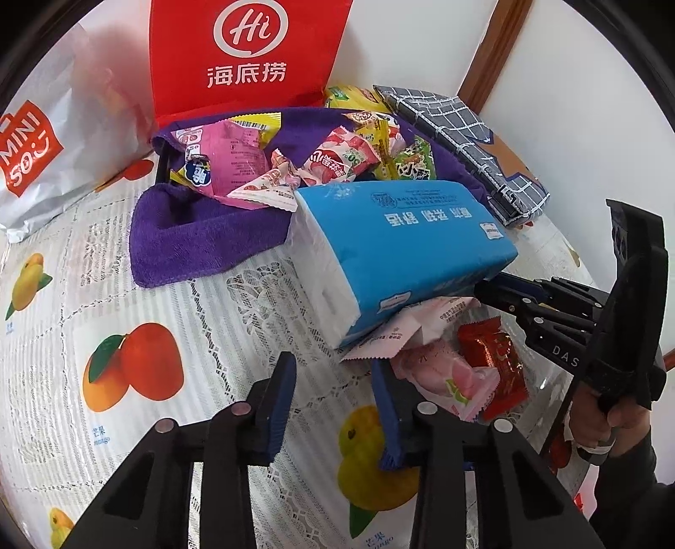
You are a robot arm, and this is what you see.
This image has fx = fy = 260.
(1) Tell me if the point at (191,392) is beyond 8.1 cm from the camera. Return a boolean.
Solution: True
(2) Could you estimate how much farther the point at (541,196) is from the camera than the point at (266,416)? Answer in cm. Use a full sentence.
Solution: The extra depth of the point at (541,196) over the point at (266,416) is 27.0 cm.
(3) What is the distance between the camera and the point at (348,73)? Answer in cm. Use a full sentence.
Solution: The point at (348,73) is at a depth of 34.8 cm.
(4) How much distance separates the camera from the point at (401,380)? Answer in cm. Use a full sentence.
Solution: The estimated depth of the point at (401,380) from the camera is 9.2 cm.
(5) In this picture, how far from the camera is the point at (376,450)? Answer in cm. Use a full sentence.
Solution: The point at (376,450) is at a depth of 12.6 cm.
